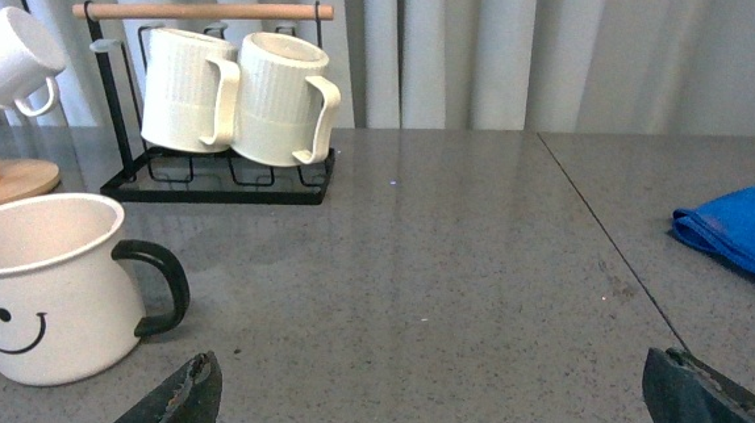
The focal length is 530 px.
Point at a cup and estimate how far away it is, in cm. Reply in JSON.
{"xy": [45, 285], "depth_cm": 26.9}
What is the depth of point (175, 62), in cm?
44.8
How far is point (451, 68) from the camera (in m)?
0.726
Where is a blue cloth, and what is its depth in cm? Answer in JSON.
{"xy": [750, 233], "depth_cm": 42.4}
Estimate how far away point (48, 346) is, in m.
0.287
